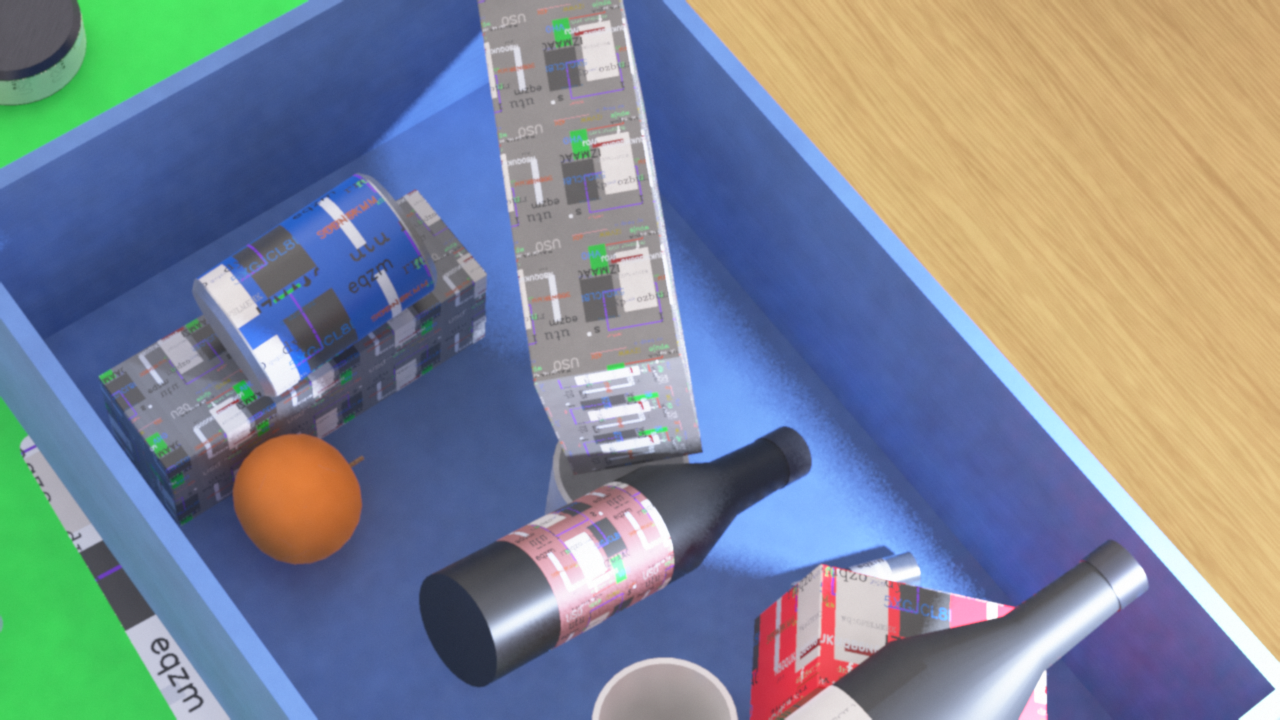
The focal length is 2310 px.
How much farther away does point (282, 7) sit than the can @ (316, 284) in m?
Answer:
0.26 metres
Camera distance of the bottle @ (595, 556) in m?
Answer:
1.13 metres
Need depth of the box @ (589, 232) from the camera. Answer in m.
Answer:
1.09 metres
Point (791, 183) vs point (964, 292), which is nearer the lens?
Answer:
point (791, 183)
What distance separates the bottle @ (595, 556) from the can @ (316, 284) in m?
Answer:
0.20 metres
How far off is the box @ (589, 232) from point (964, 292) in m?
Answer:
1.19 metres
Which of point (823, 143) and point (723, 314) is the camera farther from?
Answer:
point (823, 143)
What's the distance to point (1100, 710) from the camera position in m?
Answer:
1.28 metres
